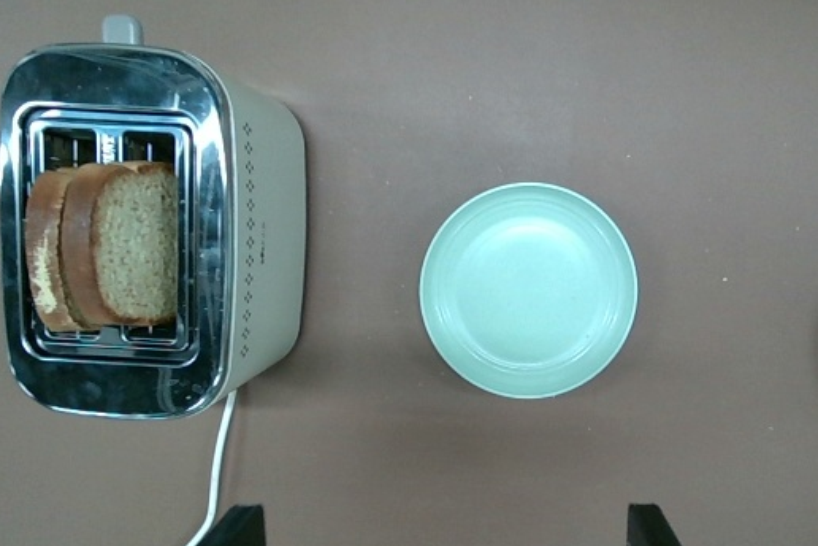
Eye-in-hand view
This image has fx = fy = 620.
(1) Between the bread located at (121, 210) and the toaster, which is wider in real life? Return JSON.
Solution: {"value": "toaster"}
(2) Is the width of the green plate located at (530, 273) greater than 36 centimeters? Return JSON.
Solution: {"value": false}
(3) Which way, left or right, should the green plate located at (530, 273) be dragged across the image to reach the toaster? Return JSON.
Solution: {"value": "left"}
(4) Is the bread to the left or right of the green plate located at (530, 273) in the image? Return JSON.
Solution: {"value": "left"}
